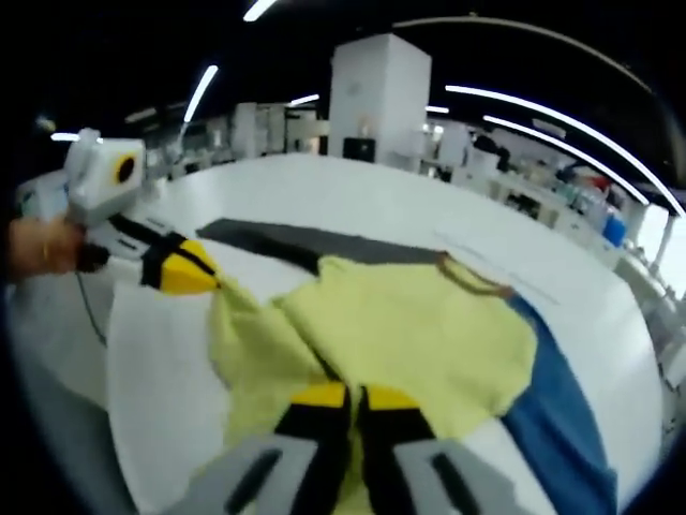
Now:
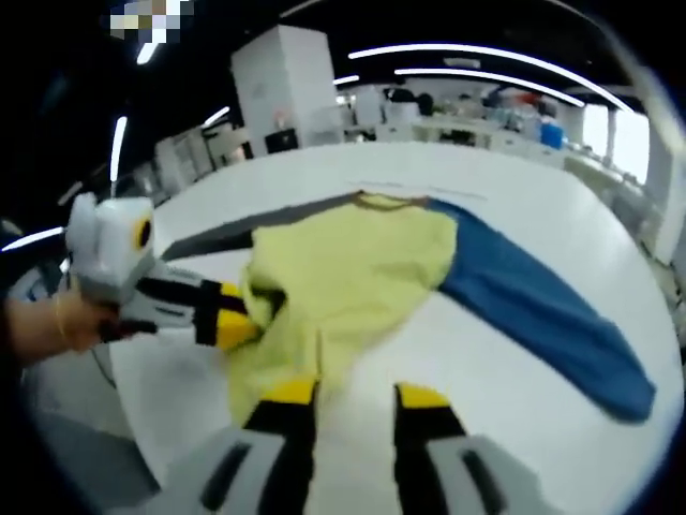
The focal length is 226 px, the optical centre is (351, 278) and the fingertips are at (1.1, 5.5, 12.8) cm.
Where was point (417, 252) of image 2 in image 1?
[496, 370]
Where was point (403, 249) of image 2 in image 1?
[482, 359]
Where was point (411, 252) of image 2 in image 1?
[489, 367]
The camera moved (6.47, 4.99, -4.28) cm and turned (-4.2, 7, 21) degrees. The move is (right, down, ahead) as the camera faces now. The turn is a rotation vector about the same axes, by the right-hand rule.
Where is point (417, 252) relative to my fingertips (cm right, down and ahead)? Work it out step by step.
In image 1: (496, 370)
Lens distortion: too large to triangulate
Estimated depth ~ 23.7 cm
Right of the camera ~ 7.2 cm
Down from the camera ~ -2.8 cm
Offset = (right, down, depth) - fingertips = (7.2, -2.8, 23.7) - (1.1, 5.5, 12.8) = (6.1, -8.3, 10.9) cm
Is that point where the fingertips would close? no
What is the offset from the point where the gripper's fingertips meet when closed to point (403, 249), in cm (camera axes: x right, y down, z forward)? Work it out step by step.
In image 1: (482, 359)
Lens distortion: too large to triangulate
Estimated depth ~ 24.8 cm
Right of the camera ~ 5.8 cm
Down from the camera ~ -3.3 cm
Offset = (right, down, depth) - fingertips = (5.8, -3.3, 24.8) - (1.1, 5.5, 12.8) = (4.7, -8.8, 12.0) cm
Is that point where the fingertips would close? no
